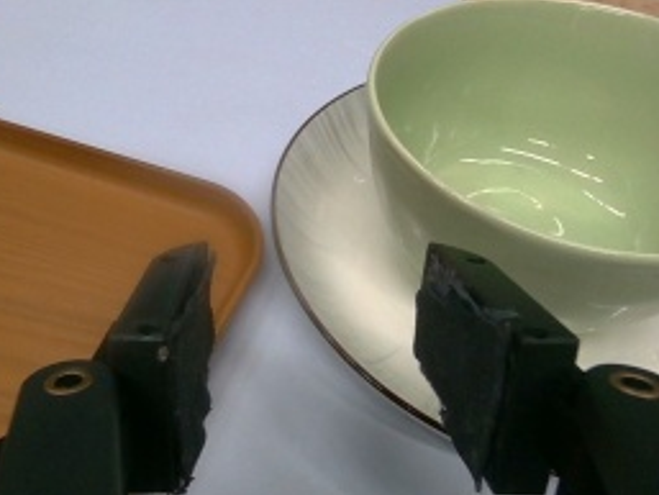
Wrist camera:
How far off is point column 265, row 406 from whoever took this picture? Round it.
about 18 centimeters
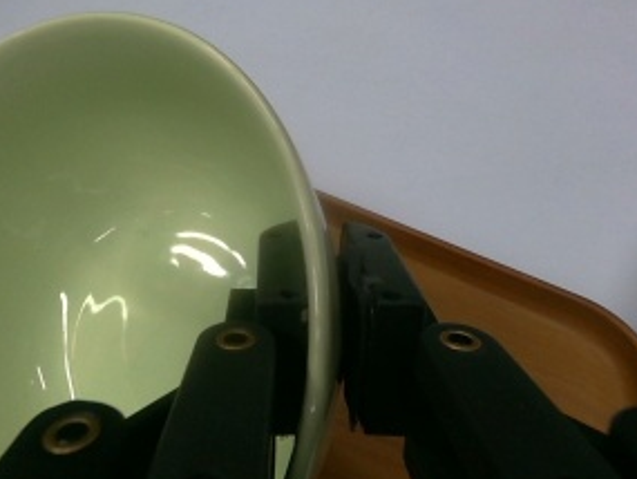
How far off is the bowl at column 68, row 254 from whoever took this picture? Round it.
about 17 centimeters
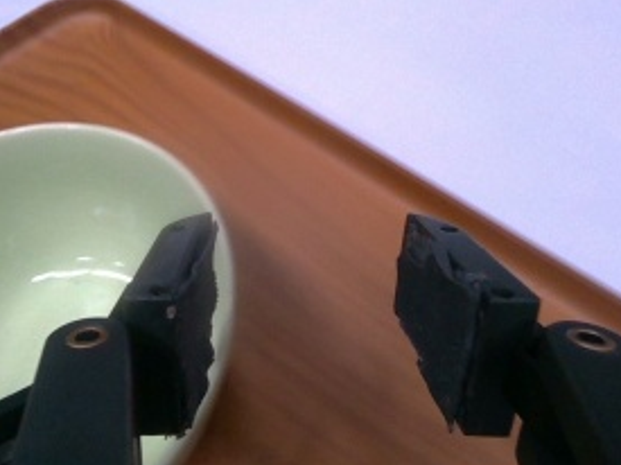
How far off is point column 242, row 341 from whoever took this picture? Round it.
about 18 centimeters
